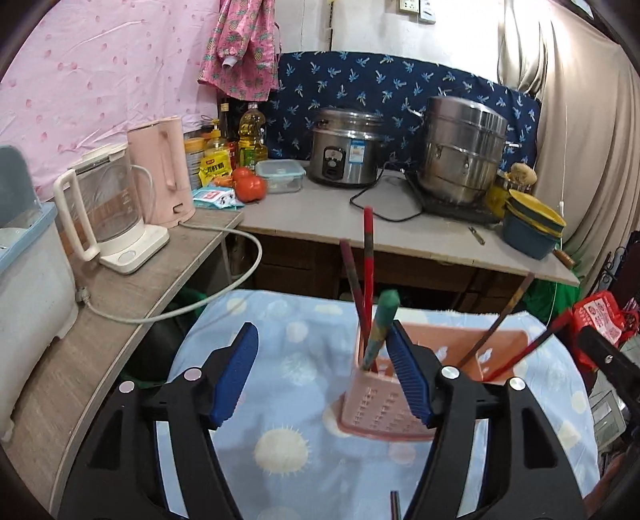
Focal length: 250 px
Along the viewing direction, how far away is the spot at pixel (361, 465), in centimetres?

roughly 20.2cm

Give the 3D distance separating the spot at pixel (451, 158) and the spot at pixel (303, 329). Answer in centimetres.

roughly 60.2cm

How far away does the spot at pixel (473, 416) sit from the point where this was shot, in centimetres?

roughly 5.1cm

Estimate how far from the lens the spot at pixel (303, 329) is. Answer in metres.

roughly 0.339m

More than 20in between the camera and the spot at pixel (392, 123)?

yes

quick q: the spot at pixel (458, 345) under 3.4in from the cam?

no

